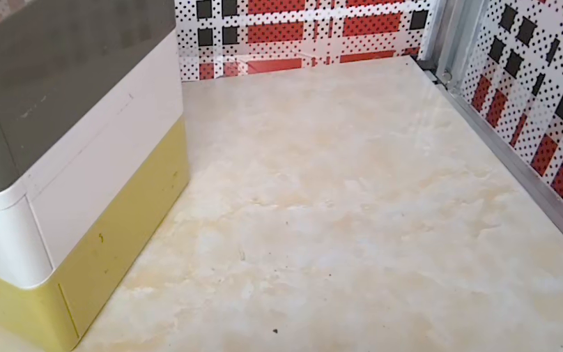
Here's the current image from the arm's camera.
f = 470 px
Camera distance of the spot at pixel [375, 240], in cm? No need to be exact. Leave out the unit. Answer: 42
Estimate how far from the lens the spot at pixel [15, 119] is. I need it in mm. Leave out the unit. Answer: 204
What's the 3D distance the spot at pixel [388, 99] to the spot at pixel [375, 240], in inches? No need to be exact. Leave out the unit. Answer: 8
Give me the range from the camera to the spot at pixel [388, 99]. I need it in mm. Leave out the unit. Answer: 585
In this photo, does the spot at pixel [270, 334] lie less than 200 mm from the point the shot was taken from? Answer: no
